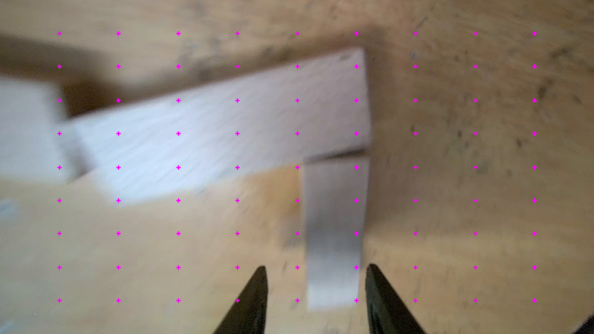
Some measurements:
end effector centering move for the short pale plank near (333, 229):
right by 0.01 m, up by 0.02 m
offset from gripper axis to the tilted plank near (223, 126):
left by 0.03 m, up by 0.06 m
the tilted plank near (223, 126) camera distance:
0.07 m
